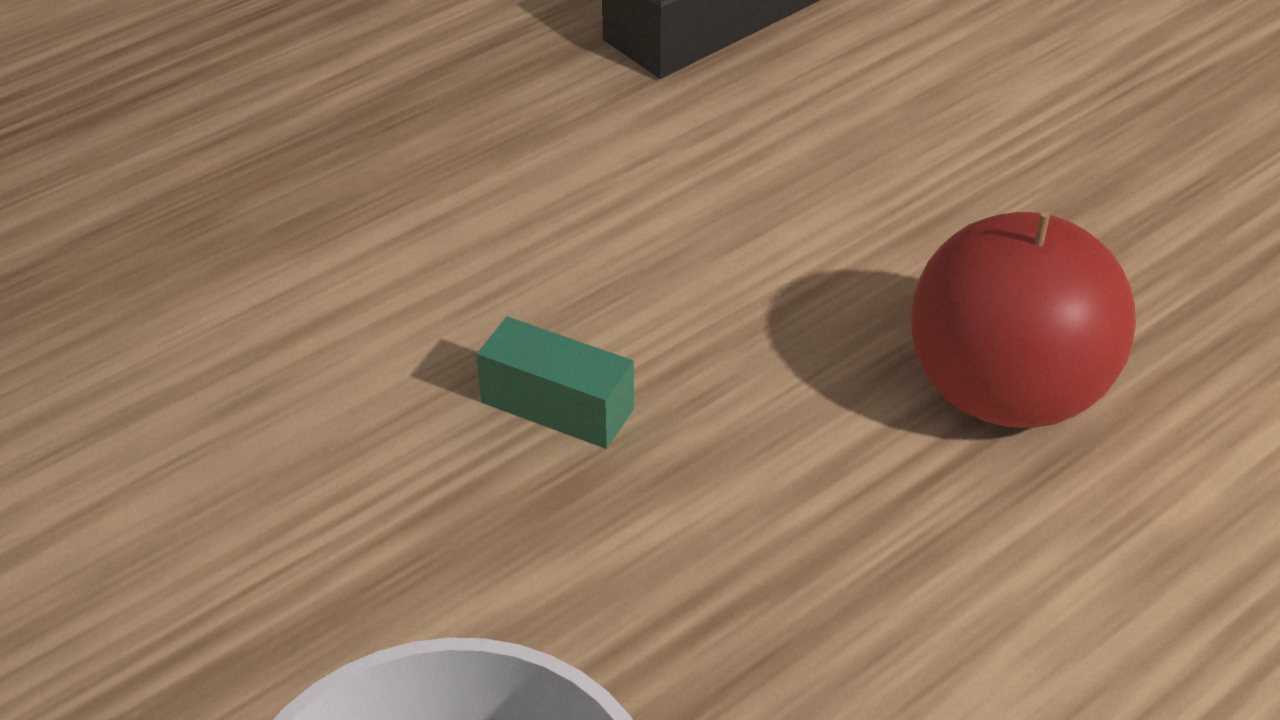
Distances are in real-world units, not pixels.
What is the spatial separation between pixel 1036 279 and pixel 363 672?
0.212 m

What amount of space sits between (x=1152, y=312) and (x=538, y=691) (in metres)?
0.266

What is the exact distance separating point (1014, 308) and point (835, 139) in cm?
15.2

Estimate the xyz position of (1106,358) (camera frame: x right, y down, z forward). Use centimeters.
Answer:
(12.5, 0.0, 43.9)

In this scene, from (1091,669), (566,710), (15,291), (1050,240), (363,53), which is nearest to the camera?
(566,710)

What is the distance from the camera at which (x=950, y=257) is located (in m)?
0.450

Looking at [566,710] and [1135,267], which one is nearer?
[566,710]

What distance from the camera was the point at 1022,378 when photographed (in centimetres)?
43.6

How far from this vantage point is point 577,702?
0.320 meters

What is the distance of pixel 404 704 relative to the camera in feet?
1.080

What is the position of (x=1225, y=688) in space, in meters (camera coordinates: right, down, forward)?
(0.146, 0.082, 0.408)

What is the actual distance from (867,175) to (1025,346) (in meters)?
0.136

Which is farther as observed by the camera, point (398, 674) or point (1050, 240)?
point (1050, 240)

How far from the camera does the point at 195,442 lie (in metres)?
0.467

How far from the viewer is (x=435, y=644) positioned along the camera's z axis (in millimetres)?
324

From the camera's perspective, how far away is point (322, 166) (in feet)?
1.828

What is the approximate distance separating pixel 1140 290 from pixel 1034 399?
0.093 meters

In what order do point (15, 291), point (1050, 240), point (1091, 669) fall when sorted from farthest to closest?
point (15, 291) → point (1050, 240) → point (1091, 669)

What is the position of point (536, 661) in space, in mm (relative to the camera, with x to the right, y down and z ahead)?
(-20, 59, 321)

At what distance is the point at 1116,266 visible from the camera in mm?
447

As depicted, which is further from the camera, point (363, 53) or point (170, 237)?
point (363, 53)

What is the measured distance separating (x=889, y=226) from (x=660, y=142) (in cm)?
8.7

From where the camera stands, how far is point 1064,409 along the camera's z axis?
1.462ft
